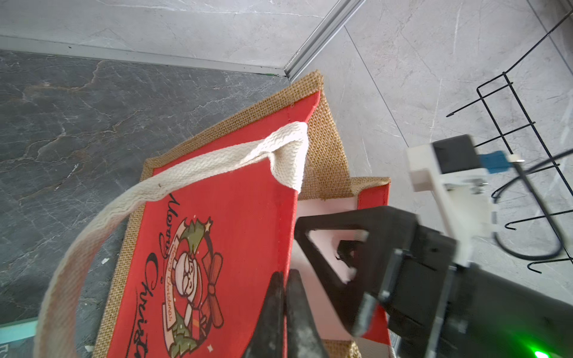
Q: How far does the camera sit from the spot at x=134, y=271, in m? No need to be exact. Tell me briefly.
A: The z-distance from the camera to the spot at x=134, y=271 is 0.20 m.
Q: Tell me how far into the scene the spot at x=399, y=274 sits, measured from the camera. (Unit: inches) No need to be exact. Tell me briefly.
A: Measured from the camera, the spot at x=399, y=274 is 4 in away.
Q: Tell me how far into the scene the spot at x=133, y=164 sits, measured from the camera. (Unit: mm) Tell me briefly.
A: In camera coordinates, the spot at x=133, y=164 has a depth of 278 mm.
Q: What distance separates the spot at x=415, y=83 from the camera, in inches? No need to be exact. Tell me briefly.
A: The spot at x=415, y=83 sits 17 in from the camera.
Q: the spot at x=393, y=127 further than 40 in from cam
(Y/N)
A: N
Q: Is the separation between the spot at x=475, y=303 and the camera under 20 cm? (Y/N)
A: Y
